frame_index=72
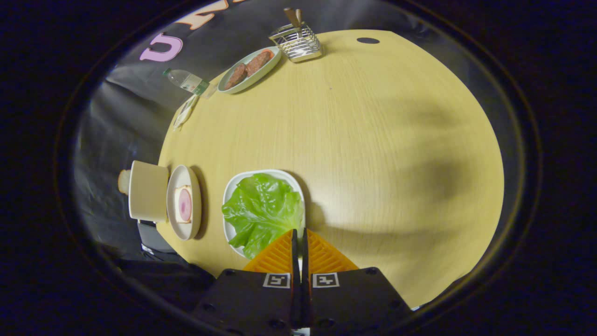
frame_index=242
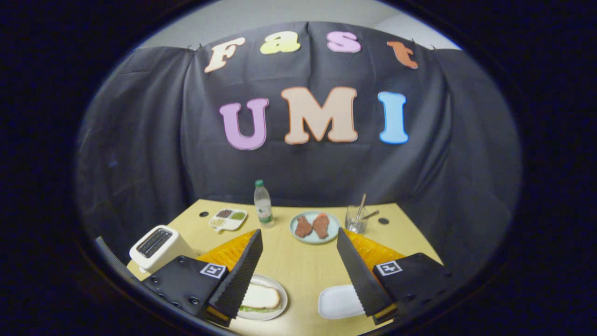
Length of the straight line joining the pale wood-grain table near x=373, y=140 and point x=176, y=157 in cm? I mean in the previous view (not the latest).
Roughly 58.6 centimetres.
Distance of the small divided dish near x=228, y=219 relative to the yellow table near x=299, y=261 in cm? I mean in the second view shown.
Roughly 40.5 centimetres.
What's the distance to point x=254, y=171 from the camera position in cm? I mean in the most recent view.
Roughly 84.4 centimetres.
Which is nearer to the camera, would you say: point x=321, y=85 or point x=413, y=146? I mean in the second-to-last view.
Point x=413, y=146.
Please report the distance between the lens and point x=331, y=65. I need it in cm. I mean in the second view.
Roughly 60.5 centimetres.
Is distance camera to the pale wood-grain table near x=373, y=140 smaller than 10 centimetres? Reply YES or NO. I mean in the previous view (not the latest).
NO.
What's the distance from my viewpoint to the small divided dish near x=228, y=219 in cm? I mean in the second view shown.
Roughly 63.0 centimetres.
